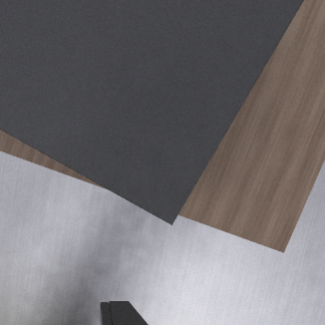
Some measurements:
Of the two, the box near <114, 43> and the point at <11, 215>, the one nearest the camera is the box near <114, 43>.
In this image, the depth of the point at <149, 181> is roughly 8 inches.
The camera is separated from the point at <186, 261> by 11 inches.
